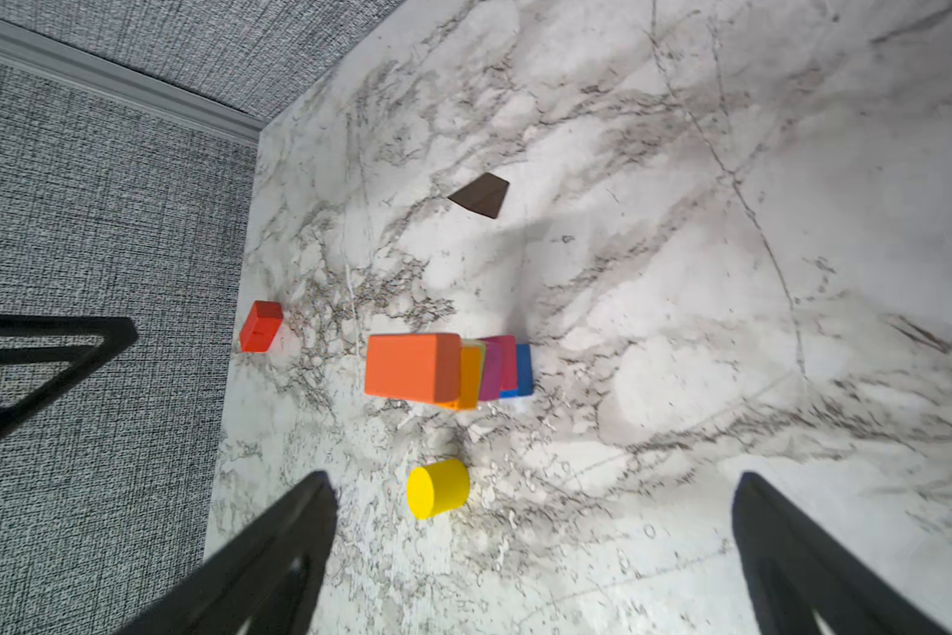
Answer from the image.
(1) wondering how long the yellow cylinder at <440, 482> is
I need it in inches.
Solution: 1.6 in, roughly.
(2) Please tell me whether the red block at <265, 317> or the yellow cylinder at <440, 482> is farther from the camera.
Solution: Probably the red block.
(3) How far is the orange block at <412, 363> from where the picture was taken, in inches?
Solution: Looks like 7.7 in.
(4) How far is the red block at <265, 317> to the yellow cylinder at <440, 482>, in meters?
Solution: The distance is about 0.385 m.
